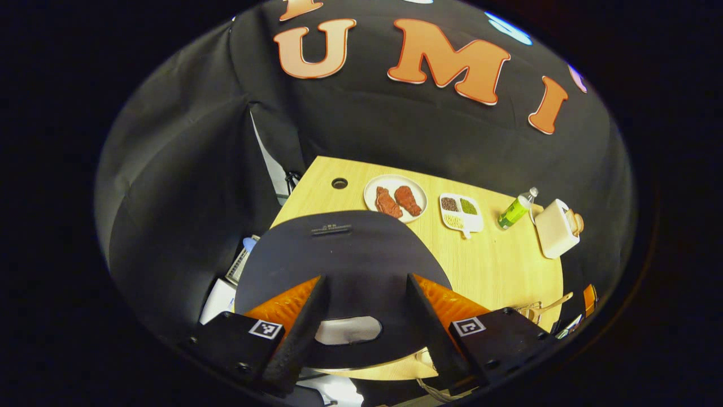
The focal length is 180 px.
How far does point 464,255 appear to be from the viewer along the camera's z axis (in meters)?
0.463

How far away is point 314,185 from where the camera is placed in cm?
62.9

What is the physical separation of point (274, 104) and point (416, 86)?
1.986ft

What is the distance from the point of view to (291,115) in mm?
685

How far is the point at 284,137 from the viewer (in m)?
0.804

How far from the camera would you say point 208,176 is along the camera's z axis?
526mm

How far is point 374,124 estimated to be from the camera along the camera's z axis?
1.950ft

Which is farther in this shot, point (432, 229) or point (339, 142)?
point (339, 142)

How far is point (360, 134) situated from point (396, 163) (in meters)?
0.208

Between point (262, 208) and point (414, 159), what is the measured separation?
1007 millimetres

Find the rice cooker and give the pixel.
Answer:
(339, 271)

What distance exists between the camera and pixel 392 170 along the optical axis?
70.7 cm

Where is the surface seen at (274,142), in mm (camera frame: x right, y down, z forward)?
(-464, -378, 819)

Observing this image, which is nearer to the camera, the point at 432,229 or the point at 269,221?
the point at 432,229

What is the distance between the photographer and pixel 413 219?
51.1 cm

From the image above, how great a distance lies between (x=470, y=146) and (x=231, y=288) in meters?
1.334

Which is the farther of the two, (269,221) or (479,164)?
(269,221)

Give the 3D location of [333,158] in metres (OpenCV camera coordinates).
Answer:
(-0.124, -0.229, 0.740)
